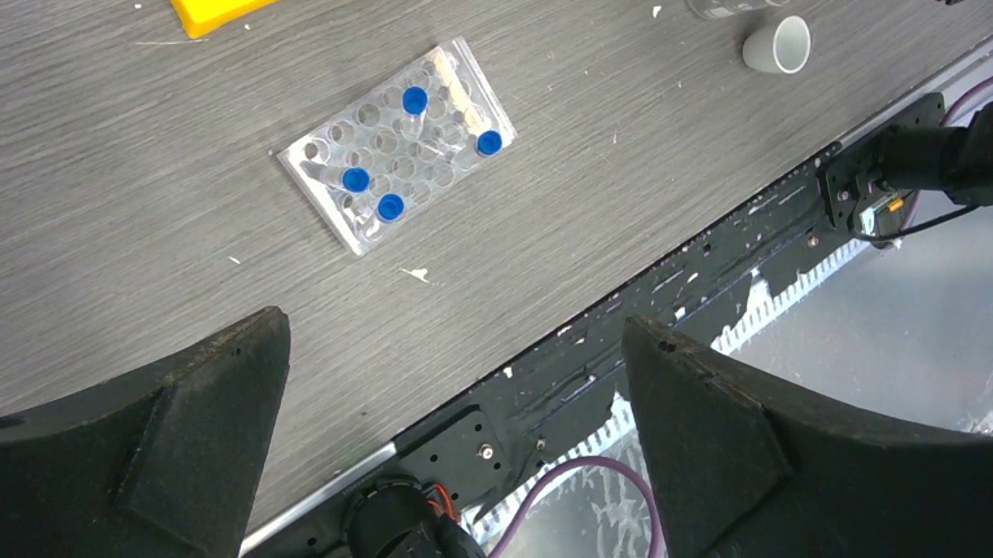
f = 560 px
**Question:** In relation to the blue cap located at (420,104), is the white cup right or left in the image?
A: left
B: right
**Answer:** B

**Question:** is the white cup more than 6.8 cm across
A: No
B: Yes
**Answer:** A

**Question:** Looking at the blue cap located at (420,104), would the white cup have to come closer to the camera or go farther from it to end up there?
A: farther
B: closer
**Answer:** B

